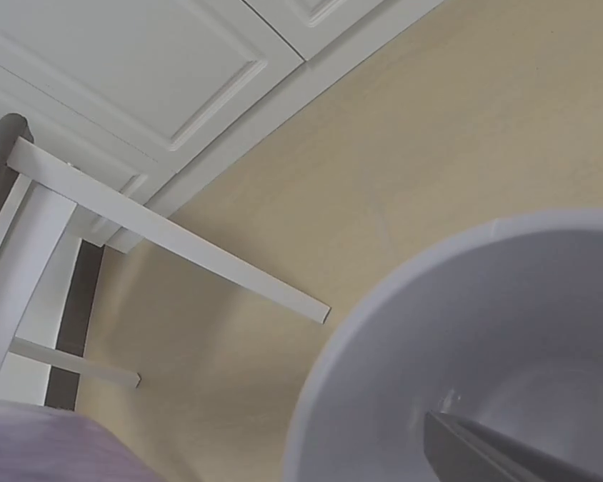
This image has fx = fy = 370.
Query: Tell me: the surface at (96, 63) or the surface at (587, 180), which is nearer the camera?
Result: surface at (587, 180)
Query: Find the distance between the surface at (546, 414) and the camera. Give it in cm. Leave out the unit.
Result: 28.6
Query: Guess how far the surface at (404, 68) is from the lens. Give it in cm. Leave out the unit.
Result: 62.0
